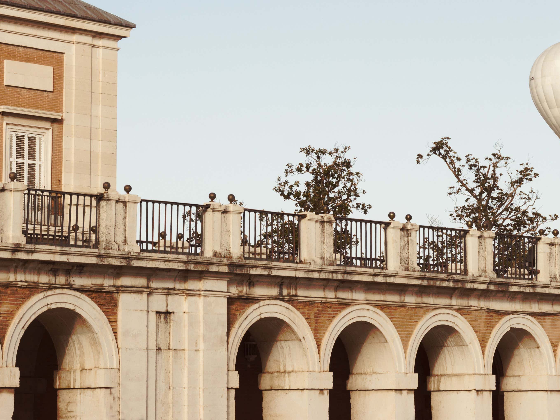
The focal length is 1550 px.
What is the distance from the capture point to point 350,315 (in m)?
27.8

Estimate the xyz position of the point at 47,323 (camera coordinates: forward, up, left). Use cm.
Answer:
(2496, -181, 369)

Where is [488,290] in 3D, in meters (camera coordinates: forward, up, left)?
(29.71, -1.55, -4.01)

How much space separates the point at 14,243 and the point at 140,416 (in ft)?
11.9

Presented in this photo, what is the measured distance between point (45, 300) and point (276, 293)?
178 inches

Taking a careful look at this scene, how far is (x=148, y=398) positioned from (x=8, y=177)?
5.54m

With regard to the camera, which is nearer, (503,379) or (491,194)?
(503,379)

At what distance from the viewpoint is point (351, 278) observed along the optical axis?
27339mm

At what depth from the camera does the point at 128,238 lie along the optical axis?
24684 millimetres

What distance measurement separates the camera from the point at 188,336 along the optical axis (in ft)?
83.0

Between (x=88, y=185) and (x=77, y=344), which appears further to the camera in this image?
(x=88, y=185)

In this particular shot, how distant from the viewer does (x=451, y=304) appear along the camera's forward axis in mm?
29390

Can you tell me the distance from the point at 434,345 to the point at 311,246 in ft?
14.9

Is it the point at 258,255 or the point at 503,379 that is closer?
the point at 258,255

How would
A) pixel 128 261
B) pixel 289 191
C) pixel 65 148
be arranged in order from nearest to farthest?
pixel 128 261, pixel 65 148, pixel 289 191

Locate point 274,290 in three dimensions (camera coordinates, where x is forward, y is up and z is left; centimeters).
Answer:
(2661, -137, 10)

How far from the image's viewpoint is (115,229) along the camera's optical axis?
80.3ft

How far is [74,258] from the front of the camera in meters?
23.7

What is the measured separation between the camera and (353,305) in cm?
2785

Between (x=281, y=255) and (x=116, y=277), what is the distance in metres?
3.37

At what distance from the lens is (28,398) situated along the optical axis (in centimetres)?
2838

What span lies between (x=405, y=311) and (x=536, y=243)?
3871 mm

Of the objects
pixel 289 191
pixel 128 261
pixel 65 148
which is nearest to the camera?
pixel 128 261
